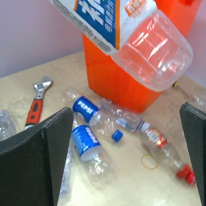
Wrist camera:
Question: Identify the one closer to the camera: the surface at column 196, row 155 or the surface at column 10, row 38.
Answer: surface at column 196, row 155

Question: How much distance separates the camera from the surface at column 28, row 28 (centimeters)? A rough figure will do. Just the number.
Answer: 67

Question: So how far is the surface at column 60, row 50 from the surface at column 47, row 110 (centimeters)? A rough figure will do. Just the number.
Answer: 32

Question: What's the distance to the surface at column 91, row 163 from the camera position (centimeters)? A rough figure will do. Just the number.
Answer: 45

